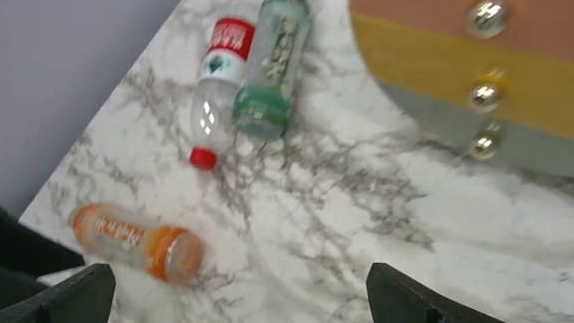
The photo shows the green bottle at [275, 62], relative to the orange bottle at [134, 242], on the right.
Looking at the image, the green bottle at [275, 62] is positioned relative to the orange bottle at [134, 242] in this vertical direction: up.
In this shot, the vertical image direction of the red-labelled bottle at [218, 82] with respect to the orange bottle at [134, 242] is up.
